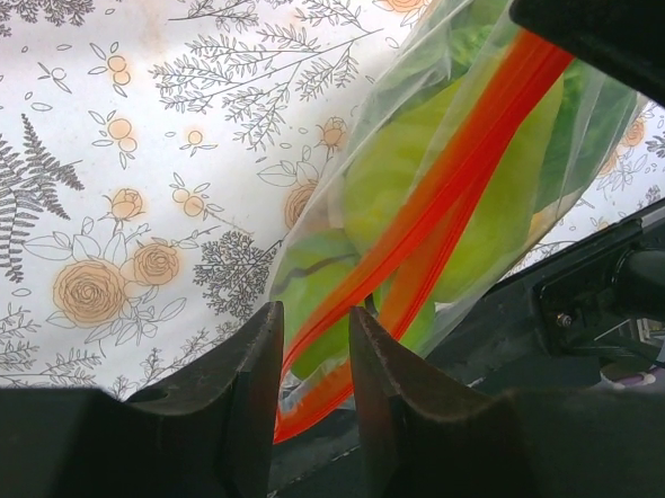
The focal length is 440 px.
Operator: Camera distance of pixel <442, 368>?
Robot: 0.347 meters
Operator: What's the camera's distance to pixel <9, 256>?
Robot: 0.242 meters
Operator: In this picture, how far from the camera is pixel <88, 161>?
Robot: 0.251 meters
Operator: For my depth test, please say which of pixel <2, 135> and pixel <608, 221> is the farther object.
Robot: Pixel <608, 221>
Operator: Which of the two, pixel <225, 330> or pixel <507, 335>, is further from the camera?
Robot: Pixel <507, 335>
